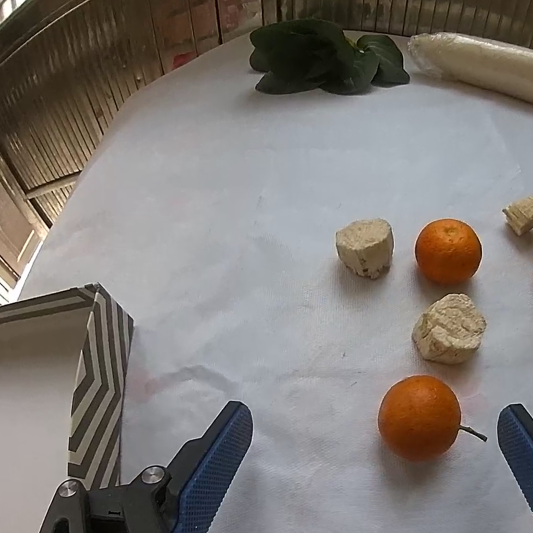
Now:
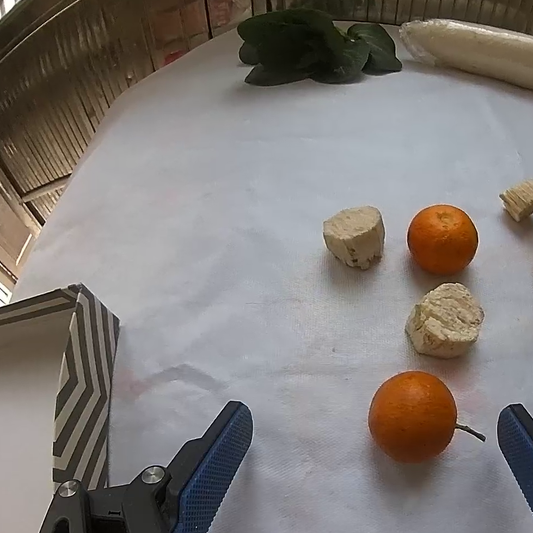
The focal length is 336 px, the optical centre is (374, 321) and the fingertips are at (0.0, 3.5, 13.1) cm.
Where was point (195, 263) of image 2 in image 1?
[206, 269]
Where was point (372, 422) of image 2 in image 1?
[381, 422]
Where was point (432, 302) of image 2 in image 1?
[438, 312]
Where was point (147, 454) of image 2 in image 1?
[159, 453]
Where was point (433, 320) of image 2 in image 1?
[438, 329]
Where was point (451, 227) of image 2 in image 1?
[457, 241]
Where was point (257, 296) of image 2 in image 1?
[268, 302]
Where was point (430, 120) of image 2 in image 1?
[437, 134]
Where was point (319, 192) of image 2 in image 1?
[326, 203]
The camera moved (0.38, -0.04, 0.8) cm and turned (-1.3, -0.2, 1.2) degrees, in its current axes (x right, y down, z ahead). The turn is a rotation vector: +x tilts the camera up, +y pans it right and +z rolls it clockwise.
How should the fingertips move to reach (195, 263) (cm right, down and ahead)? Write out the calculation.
Same point in image 1: (206, 269)
Lens distortion: too large to triangulate
Depth by eye ≈ 15.7 cm
Right of the camera ≈ -9.4 cm
Down from the camera ≈ -3.0 cm
Offset = (right, down, depth) − fingertips = (-9.4, -3.0, 15.7) − (0.0, 3.5, 13.1) = (-9.4, -6.5, 2.6) cm
Between the fingers? no
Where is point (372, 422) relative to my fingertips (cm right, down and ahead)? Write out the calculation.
Same point in image 1: (381, 422)
Lens distortion: small
Corrected for the turn = (381, 422) rotated by (1.3, 0.2, -1.2) degrees = (384, 414)
Parallax in x = 384 − 372 = 12 px
Pixels from centre = 384 − 374 = 10 px
Depth = (focal length × move right − pixels from centre × move ahead) / parallax = (336 × 0.38 − 10 × 0.8) / 12 = (127.68 − 8) / 12 = 119.68 / 12 = 10.0 cm
Right of the camera = (x − centre x) × depth / focal length = (372 − 374) × 10.0 / 336 = -0.1 cm
Down from the camera = (y − centre y) × depth / focal length = (422 − 321) × 10.0 / 336 = 3.0 cm
Offset = (right, down, depth) − fingertips = (-0.1, 3.0, 10.0) − (0.0, 3.5, 13.1) = (-0.1, -0.5, -3.1) cm
Between the fingers? maybe
